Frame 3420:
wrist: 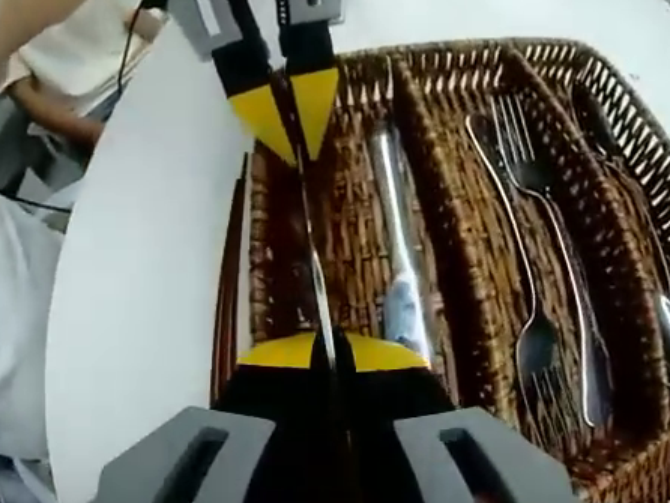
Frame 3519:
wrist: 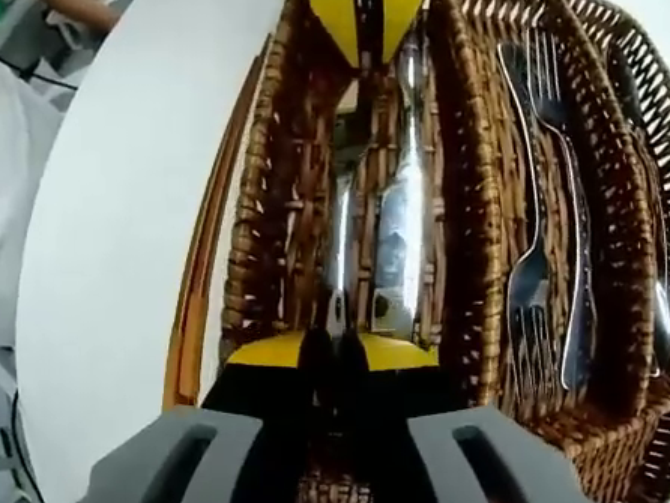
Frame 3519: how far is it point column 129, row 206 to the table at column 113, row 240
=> 24mm
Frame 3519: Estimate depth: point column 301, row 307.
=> 137mm
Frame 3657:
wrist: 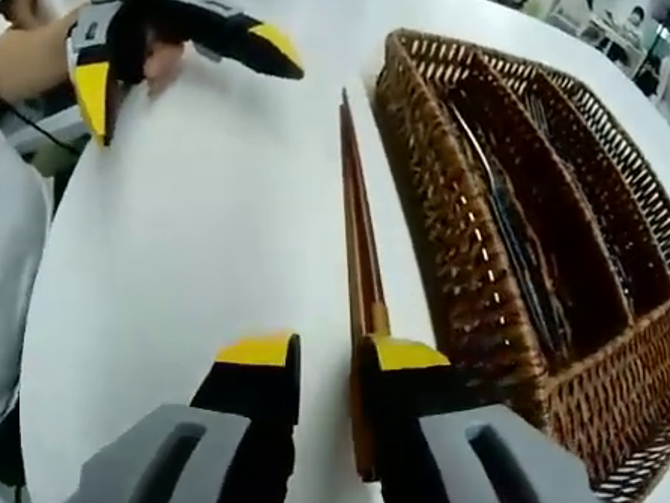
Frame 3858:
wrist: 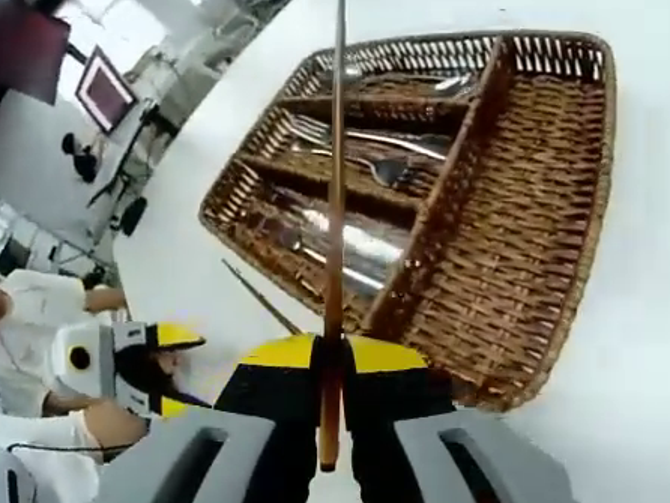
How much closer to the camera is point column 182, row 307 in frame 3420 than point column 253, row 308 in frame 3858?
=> 156mm
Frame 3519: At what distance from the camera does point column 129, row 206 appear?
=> 165mm
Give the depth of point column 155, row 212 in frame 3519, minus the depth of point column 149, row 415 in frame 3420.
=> 42mm
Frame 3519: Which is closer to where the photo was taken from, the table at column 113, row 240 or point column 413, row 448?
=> point column 413, row 448
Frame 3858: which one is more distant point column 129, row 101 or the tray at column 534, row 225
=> point column 129, row 101
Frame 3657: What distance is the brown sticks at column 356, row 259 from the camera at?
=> 181mm
